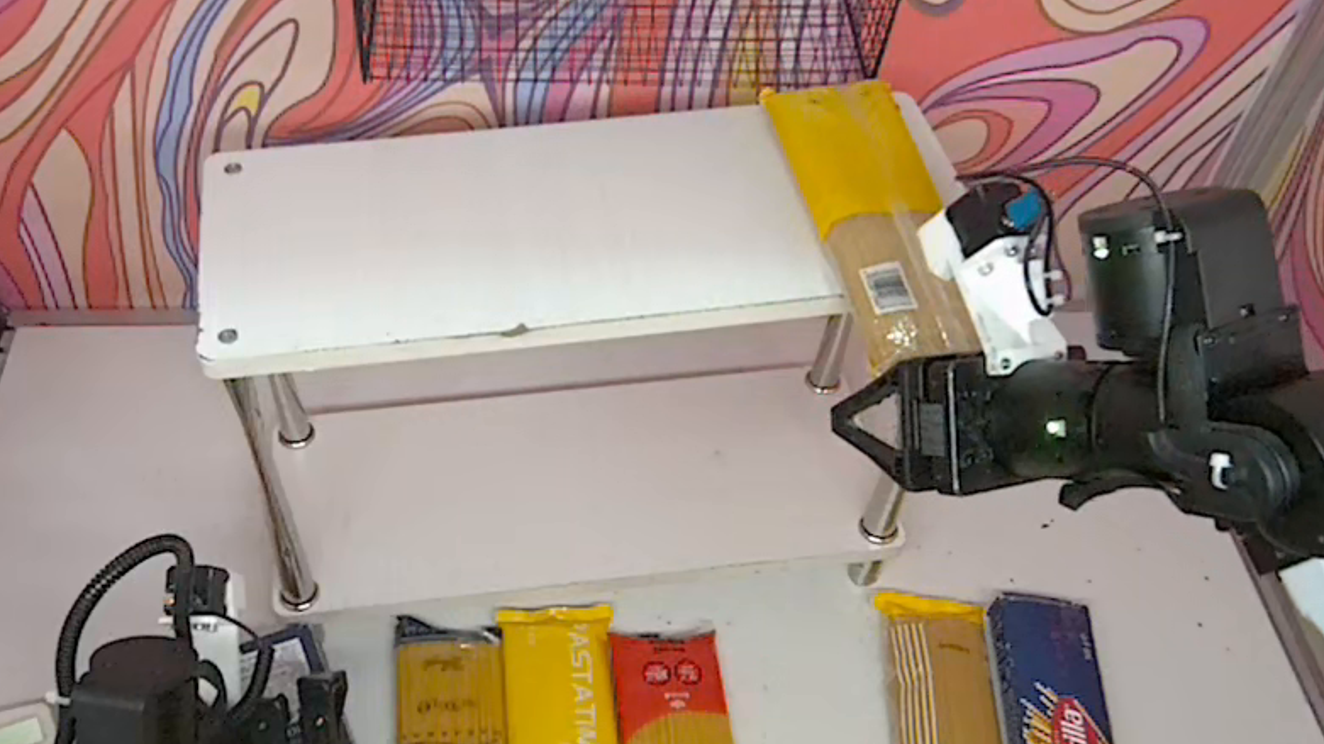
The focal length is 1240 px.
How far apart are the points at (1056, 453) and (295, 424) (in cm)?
64.1
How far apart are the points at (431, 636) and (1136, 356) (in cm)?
59.3
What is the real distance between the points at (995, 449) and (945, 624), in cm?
42.1
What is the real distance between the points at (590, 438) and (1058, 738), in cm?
43.3
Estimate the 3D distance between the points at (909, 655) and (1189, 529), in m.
0.321
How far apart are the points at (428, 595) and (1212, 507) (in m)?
0.597
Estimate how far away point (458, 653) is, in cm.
97.0
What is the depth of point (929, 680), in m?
0.944
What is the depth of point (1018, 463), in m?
0.594
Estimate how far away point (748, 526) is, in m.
0.996
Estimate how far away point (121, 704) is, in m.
0.630
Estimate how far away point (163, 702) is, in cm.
65.0
